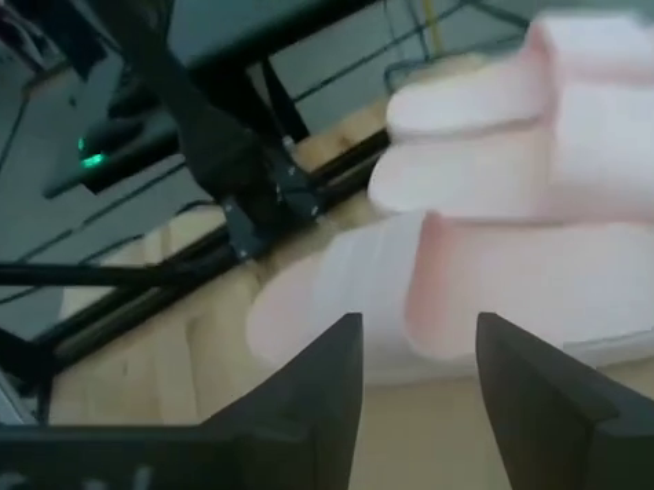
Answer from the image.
Relative to my fingers, the white slipper at (584, 46) is on my right.
The camera sees the white slipper at (584, 46) at a depth of 30.2 centimetres.
